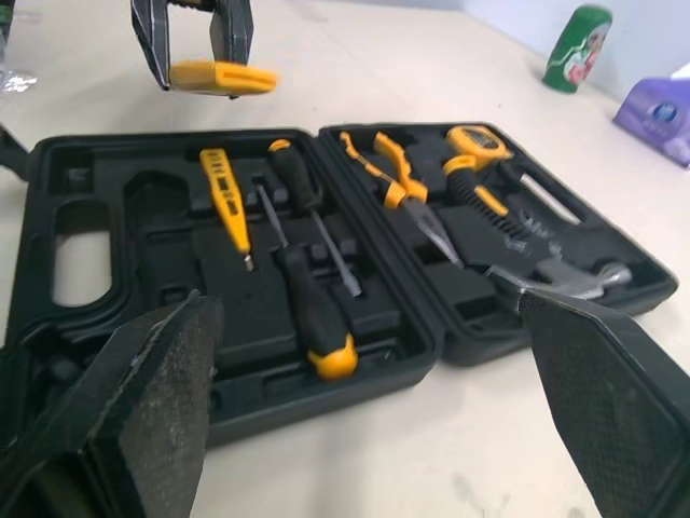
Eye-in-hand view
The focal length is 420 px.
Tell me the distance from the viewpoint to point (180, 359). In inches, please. It's about 2.8 in away.
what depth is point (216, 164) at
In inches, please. Somewhere near 11.4 in.
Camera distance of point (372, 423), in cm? Estimated at 19.4 cm.
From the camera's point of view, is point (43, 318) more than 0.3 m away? no
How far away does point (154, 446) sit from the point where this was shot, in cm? Point (154, 446) sits about 6.1 cm away.
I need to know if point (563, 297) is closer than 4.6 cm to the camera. no
